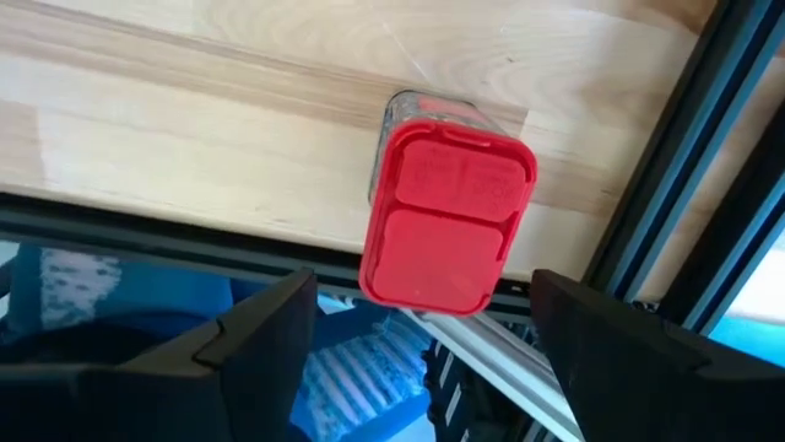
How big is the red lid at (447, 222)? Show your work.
True size: about 6.4 cm
Edge pixels: (429, 309), (468, 127)
Size in pixels = sqrt((468 - 429)^2 + (309 - 127)^2) = 186 px
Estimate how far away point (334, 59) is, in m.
0.181
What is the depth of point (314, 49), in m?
0.179
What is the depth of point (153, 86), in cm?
18.5
